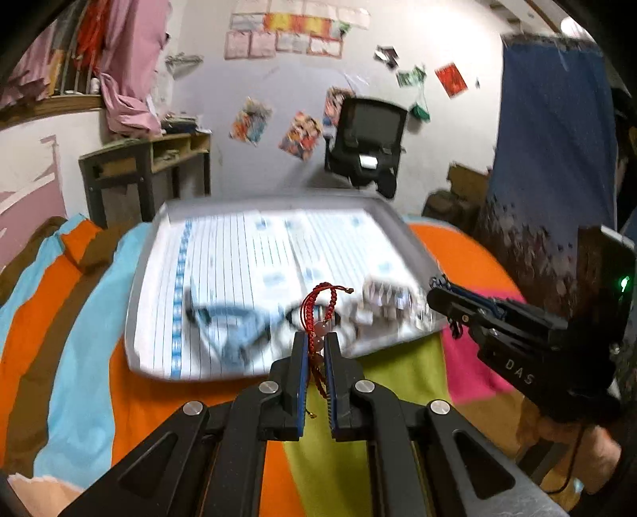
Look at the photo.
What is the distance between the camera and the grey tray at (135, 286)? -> Close to 20.8 cm.
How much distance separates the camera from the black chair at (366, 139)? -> Roughly 141.3 cm.
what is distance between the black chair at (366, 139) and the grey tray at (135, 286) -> Looks like 160.9 cm.
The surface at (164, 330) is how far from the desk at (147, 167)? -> Close to 88.2 cm.
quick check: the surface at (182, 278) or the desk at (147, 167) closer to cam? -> I'd say the surface at (182, 278).
